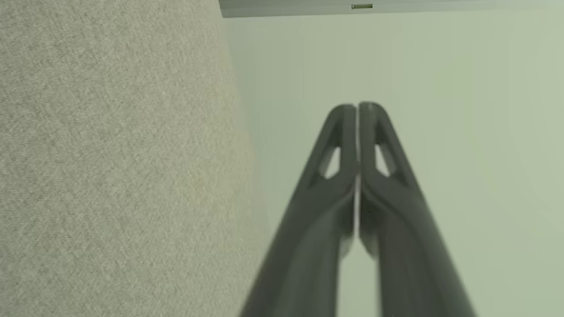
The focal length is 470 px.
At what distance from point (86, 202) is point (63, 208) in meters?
0.016

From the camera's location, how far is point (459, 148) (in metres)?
0.877

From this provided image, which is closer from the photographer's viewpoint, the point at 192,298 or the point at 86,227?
the point at 86,227

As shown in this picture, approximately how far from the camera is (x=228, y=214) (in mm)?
435

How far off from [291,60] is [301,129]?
15.6cm

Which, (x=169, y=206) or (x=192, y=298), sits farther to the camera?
(x=192, y=298)

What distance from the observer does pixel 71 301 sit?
236 mm

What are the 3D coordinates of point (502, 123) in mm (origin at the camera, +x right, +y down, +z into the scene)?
(415, -64, 822)

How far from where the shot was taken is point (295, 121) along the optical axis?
909 millimetres

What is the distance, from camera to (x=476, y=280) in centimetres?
111.4

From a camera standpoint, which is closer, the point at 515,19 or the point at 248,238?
the point at 248,238

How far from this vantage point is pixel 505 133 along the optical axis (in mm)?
835

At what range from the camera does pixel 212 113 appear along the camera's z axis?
1.298 ft

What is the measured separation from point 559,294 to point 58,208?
122.2cm

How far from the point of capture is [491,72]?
0.760 m

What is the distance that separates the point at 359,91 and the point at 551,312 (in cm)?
81.7

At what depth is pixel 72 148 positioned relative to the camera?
22.9cm

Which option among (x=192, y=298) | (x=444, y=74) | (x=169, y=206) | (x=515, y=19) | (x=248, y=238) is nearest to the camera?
(x=169, y=206)

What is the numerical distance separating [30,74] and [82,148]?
0.046m

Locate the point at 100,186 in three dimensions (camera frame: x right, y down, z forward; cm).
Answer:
(-9.0, 1.3, 25.0)

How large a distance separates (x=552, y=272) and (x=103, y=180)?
1119 mm

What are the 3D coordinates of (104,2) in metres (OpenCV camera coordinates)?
(-0.092, -0.082, 0.243)

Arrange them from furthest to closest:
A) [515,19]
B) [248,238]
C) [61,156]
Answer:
[515,19], [248,238], [61,156]
